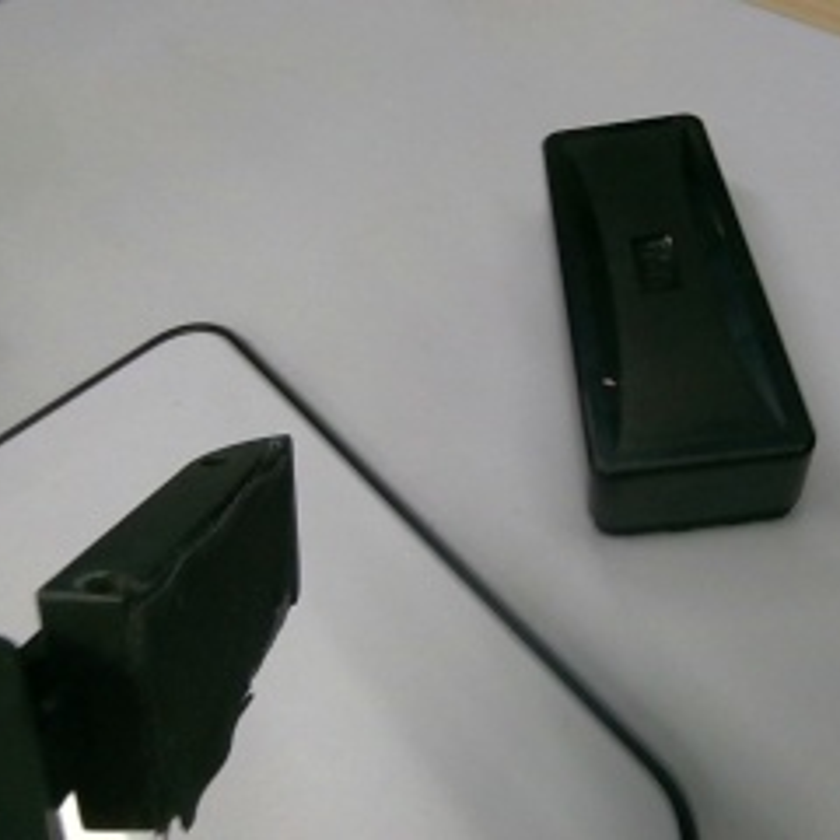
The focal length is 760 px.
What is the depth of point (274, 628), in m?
0.088
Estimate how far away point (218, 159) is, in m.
0.289
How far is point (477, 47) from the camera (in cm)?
31.3
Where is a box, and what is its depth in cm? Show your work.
Position in the image: (670, 316)
Edges: (571, 337), (769, 311)
Size in the image = √((769 - 571)² + (337 - 311)²) = 200 px
Physical size ≈ 4.7 cm
Distance from the camera = focal length × physical size / size in the image = 760 × 4.7 / 200 = 17.9 cm
